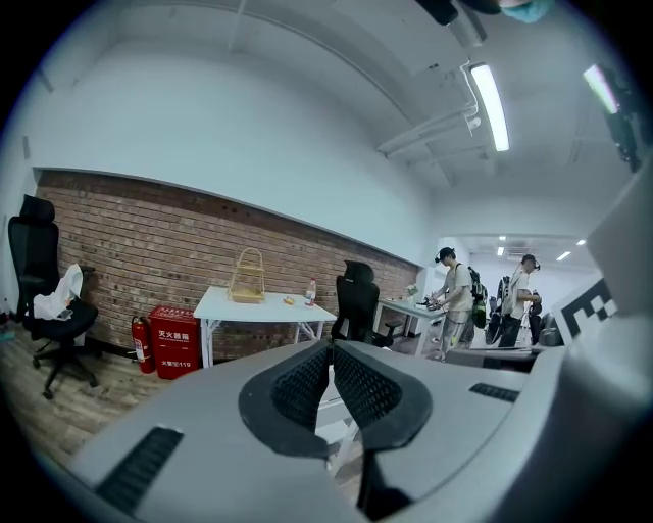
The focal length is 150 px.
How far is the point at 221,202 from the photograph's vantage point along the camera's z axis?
1030 mm

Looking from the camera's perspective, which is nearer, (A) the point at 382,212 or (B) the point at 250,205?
(B) the point at 250,205

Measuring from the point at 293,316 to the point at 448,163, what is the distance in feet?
10.90

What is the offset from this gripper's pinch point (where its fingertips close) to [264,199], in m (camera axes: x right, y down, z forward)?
(-0.505, -0.559, 0.992)

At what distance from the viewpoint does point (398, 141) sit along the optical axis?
1588 mm

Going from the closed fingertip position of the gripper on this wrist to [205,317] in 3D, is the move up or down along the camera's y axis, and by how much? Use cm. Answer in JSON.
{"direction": "down", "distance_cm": 18.4}

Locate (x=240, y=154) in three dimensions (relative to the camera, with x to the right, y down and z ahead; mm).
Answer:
(-677, -843, 945)

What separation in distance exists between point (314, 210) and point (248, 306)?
3.159 ft

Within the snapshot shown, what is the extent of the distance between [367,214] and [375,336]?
4.466ft

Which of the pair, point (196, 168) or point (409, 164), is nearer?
point (196, 168)

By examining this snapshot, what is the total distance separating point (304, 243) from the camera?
146.0cm

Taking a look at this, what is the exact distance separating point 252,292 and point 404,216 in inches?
89.58

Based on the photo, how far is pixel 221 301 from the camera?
2.616 feet

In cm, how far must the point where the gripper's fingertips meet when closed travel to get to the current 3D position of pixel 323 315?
92.7

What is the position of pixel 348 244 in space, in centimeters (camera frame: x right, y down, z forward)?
(22.7, -23.1, 176.5)

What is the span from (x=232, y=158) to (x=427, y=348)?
139.32 inches

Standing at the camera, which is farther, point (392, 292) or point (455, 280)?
point (392, 292)

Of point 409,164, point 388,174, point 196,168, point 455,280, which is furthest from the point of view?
point 409,164

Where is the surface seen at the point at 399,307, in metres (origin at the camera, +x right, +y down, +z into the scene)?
(0.912, 0.560, 1.859)

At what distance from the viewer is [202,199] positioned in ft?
3.10

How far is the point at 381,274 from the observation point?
2.15 metres

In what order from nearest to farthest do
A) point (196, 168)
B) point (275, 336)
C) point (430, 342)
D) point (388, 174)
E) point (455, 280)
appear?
point (196, 168) → point (275, 336) → point (455, 280) → point (388, 174) → point (430, 342)

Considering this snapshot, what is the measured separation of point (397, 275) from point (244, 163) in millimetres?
2452

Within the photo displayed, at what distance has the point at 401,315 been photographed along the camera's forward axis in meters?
2.65

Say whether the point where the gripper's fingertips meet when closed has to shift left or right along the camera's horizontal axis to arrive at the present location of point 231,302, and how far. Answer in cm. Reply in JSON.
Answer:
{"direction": "left", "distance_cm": 58.7}

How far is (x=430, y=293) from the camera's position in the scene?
2.79m

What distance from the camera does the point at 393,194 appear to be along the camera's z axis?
2.00 meters
